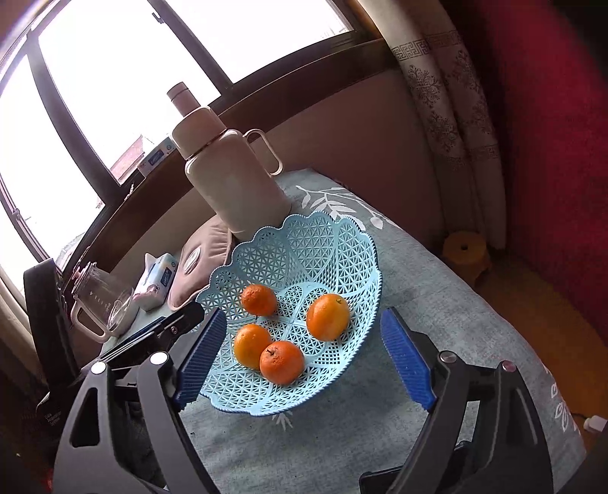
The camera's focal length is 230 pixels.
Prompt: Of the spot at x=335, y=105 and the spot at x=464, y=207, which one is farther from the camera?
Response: the spot at x=464, y=207

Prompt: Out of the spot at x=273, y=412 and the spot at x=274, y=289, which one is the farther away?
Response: the spot at x=274, y=289

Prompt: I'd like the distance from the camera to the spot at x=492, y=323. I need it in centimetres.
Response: 12.7 cm

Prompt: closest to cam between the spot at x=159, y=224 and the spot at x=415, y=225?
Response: the spot at x=159, y=224

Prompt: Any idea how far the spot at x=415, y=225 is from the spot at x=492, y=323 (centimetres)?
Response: 82.5 cm

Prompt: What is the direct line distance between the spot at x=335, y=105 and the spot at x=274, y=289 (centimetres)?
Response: 56.6 cm

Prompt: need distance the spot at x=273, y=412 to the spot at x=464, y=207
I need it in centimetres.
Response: 92.8 cm

